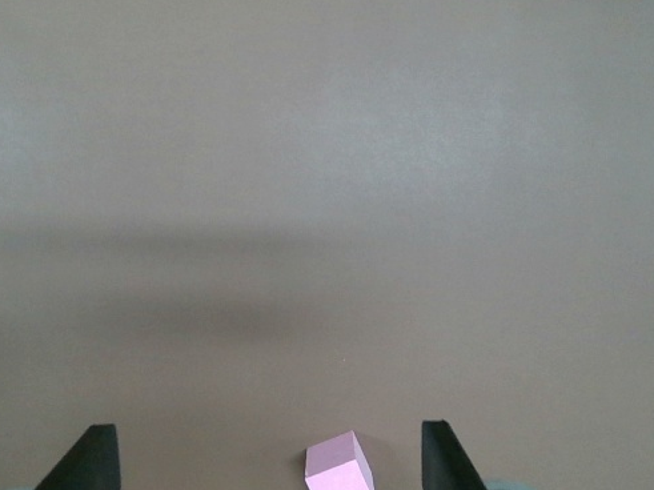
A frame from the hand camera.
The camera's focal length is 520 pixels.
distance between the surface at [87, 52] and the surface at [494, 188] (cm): 47.4
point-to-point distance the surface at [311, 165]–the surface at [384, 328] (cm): 20.2
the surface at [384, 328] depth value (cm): 59.4
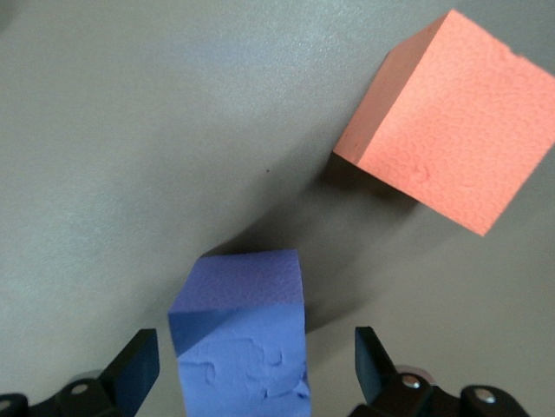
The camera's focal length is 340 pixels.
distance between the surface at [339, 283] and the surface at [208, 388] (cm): 9.3
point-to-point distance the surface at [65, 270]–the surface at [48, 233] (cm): 2.4
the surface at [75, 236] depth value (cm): 19.3
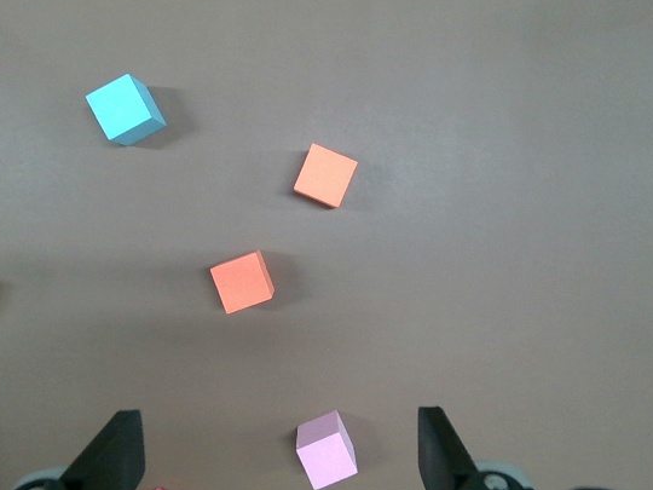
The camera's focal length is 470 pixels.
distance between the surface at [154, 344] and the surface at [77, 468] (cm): 55.1
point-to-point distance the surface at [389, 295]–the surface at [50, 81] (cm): 53.0
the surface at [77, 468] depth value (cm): 11.1
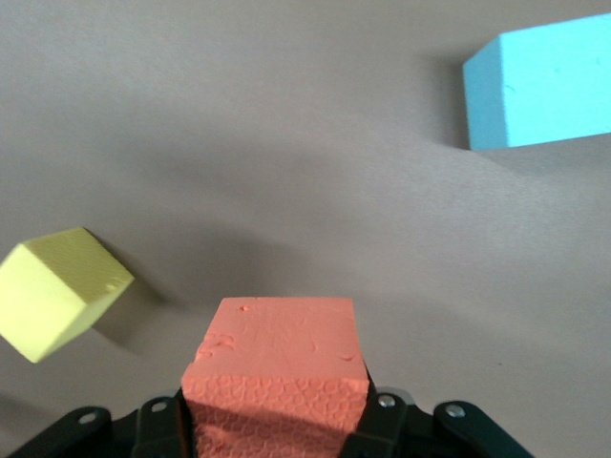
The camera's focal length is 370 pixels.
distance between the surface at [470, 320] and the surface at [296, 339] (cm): 19.3
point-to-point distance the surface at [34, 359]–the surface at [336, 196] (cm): 23.6
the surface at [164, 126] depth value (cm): 27.3
